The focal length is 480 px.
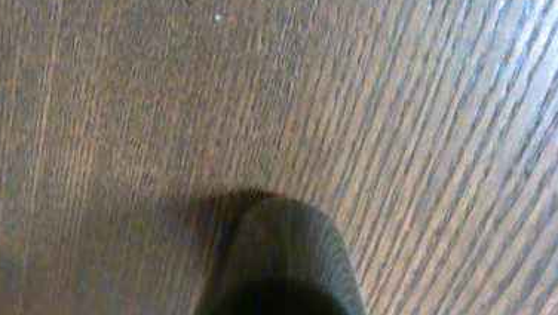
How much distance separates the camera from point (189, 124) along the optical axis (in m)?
0.124

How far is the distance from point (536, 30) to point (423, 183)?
42 millimetres

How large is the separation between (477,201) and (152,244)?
0.086 metres

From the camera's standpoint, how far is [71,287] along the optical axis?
0.447 feet

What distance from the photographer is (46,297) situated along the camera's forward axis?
0.451ft

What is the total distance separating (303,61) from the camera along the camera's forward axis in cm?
12.1

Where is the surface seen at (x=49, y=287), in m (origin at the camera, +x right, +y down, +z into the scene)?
(-0.070, 0.040, 0.137)

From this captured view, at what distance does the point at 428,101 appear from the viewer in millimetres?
122

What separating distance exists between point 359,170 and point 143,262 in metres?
0.065

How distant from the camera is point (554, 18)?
11.8 centimetres

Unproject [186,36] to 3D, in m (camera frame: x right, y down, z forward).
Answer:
(-0.023, -0.030, 0.119)

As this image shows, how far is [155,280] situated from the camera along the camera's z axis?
13.5 cm

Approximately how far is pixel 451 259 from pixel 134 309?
9.0cm

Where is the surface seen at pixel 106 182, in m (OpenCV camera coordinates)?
(-0.048, 0.007, 0.128)

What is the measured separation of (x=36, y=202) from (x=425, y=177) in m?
0.106

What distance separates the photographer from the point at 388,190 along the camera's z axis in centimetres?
12.8

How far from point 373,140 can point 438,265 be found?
0.038 m

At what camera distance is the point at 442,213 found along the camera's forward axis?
129 mm
